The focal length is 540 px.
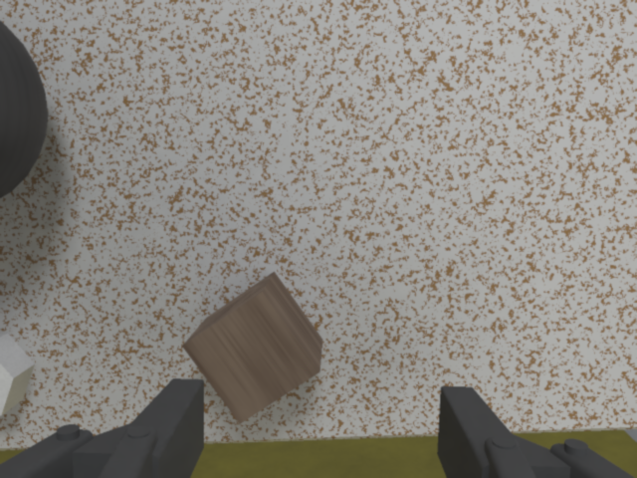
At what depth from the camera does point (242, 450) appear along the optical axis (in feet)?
2.74

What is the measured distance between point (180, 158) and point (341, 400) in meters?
0.10

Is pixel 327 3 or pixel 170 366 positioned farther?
pixel 170 366

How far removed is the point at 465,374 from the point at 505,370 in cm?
1.4

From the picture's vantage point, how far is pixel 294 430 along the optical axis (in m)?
0.20

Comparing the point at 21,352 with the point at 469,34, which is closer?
the point at 469,34

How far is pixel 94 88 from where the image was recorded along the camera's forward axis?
0.18 meters

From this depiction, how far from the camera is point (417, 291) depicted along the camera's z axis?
0.19 m

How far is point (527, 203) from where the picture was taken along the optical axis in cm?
18.5

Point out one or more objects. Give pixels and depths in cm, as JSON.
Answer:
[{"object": "cube", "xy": [256, 348], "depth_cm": 16.5}]

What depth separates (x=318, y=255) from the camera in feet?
0.62

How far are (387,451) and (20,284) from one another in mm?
715

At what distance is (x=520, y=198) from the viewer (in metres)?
0.18

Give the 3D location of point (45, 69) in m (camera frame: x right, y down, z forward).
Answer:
(-0.093, -0.058, 0.185)

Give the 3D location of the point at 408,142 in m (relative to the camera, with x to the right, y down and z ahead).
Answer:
(0.030, -0.032, 0.184)

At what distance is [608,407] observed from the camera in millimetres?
194

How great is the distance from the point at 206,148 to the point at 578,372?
0.15 m
